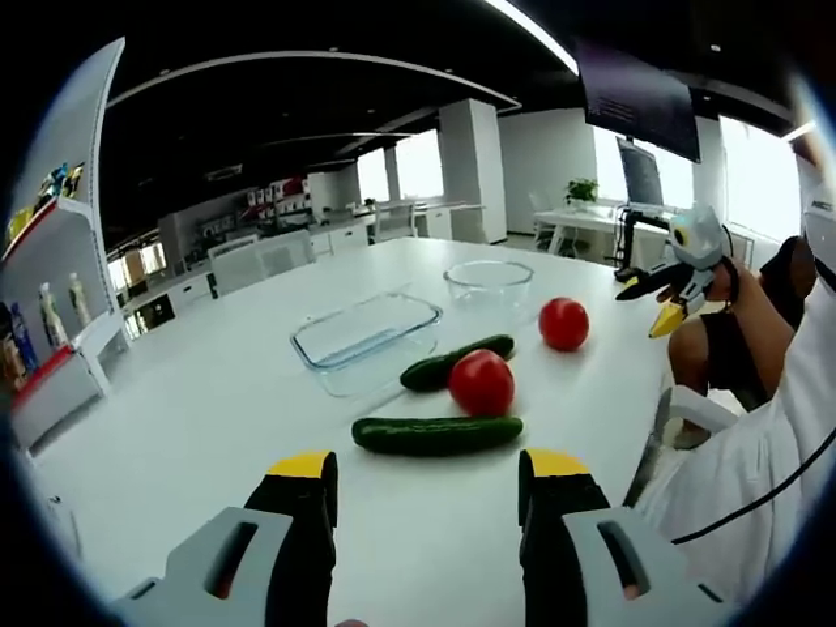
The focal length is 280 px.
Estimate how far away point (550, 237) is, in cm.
233.5
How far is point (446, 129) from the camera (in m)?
3.680
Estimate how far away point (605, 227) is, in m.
1.751
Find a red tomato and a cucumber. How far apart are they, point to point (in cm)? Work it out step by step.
Red tomato: at (480, 384), depth ≈ 24.9 cm
Cucumber: at (413, 436), depth ≈ 22.5 cm
Offset in the image plane ≈ 7.4 cm
Depth offset = 24.9 − 22.5 = 2.4 cm
Total distance = √(offset in the image plane² + depth offset²) = √(7.4² + 2.4²) = 7.8 cm
